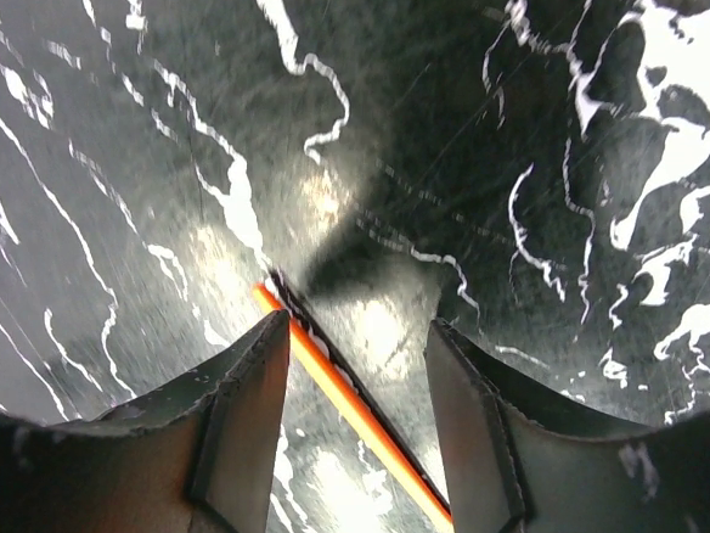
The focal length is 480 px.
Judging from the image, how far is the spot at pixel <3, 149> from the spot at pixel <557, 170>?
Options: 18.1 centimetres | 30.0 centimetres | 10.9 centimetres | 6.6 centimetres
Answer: 18.1 centimetres
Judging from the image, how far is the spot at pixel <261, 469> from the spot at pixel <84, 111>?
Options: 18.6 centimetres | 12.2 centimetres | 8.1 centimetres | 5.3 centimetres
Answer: 12.2 centimetres
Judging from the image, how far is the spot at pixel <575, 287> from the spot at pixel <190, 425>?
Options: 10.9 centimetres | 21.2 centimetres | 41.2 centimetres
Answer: 10.9 centimetres
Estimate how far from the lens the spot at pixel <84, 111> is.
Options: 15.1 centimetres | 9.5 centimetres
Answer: 15.1 centimetres
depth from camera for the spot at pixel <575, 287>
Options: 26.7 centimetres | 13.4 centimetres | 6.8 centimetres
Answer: 13.4 centimetres
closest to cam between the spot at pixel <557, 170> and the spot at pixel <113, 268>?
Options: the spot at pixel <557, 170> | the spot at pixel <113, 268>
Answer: the spot at pixel <557, 170>
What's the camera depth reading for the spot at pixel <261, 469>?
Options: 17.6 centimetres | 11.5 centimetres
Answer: 11.5 centimetres
